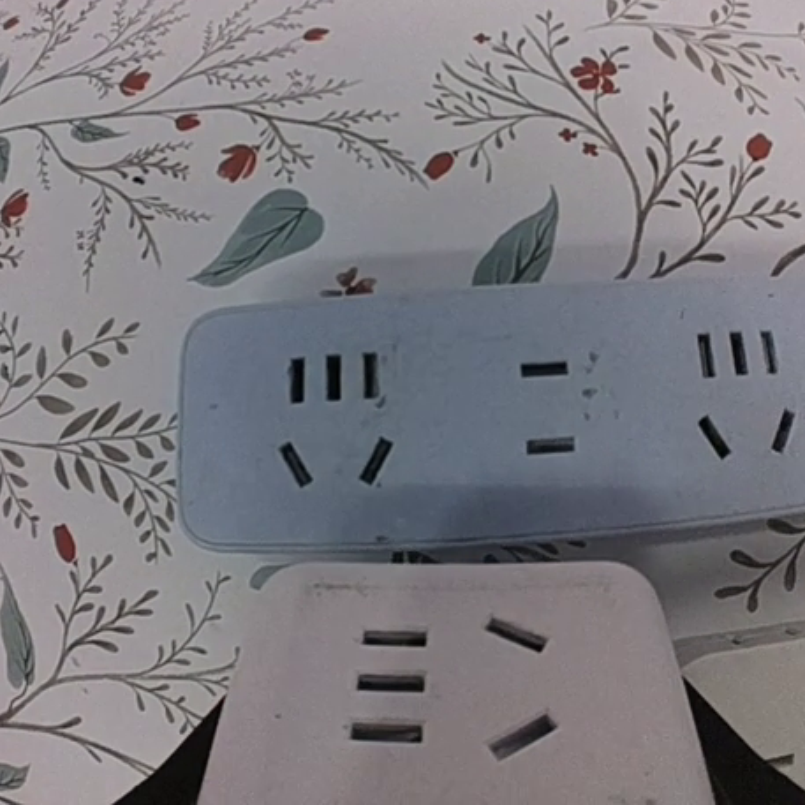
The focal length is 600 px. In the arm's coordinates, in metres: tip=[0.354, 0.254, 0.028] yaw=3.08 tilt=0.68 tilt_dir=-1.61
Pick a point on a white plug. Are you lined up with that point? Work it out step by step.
White plug: pixel (395, 682)
Where the gripper would land if it went straight down: (453, 689)
Gap right in the picture: about -0.007 m
Gap up in the picture: about 0.010 m
Picture right, in the arm's axes = (cos(yaw), sin(yaw)) = (cos(3.08), sin(3.08)) = (-0.998, 0.062)
Picture up, in the arm's axes = (-sin(yaw), cos(yaw)) = (-0.062, -0.998)
Move = gap right * picture right + gap up * picture up = -0.007 * (-0.998, 0.062) + 0.010 * (-0.062, -0.998) = (0.006, -0.010) m
New position = tip + move = (0.354, 0.254) + (0.006, -0.010) = (0.360, 0.244) m
Distance to move = sqrt(0.006^2 + (-0.010)^2) = 0.012 m
Lined up (within 0.02 m)? 0.012 < 0.02, so yes
